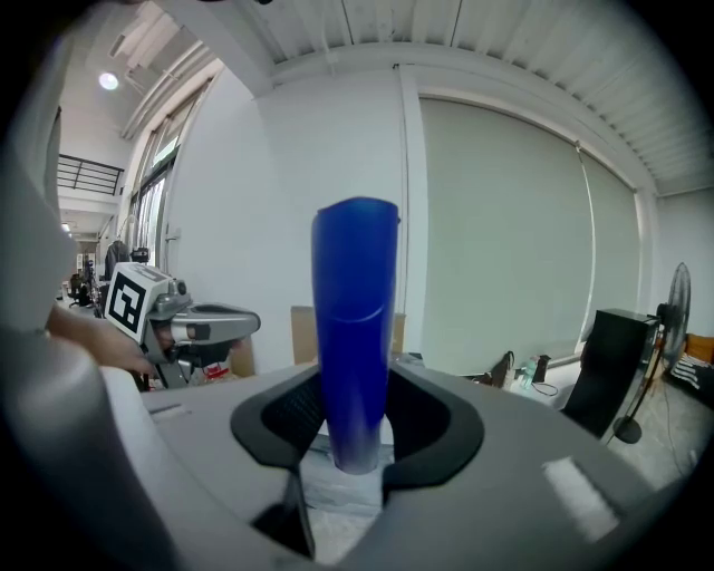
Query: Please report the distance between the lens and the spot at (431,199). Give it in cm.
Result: Close to 93.0 centimetres.
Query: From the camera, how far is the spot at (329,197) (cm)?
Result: It's about 83.9 centimetres away.
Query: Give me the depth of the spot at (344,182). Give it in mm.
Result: 822 millimetres.
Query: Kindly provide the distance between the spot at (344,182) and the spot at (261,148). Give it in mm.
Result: Looks like 690 millimetres.
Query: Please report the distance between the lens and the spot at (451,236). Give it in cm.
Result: Close to 93.7 centimetres.
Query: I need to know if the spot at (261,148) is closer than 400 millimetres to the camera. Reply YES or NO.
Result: NO
